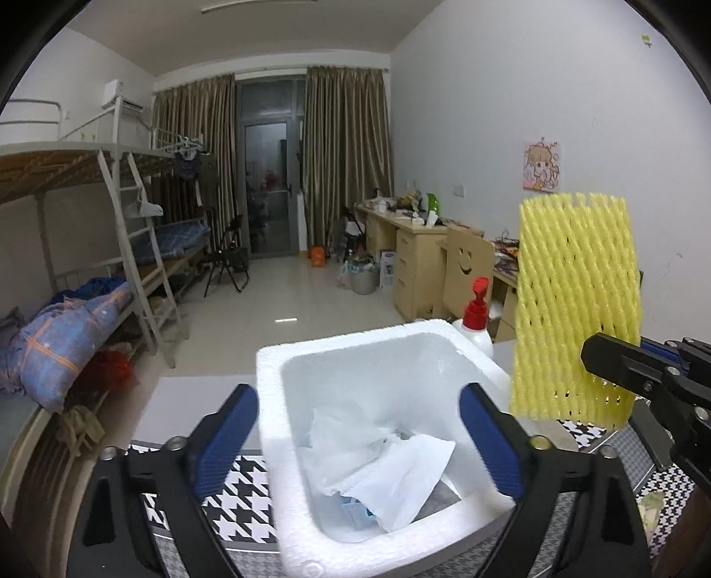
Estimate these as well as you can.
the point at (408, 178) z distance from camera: 297.9 cm
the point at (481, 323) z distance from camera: 26.9 cm
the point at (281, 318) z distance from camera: 216.2 cm
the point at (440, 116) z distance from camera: 201.1 cm
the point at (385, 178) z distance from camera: 343.6 cm
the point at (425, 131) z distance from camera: 234.6 cm
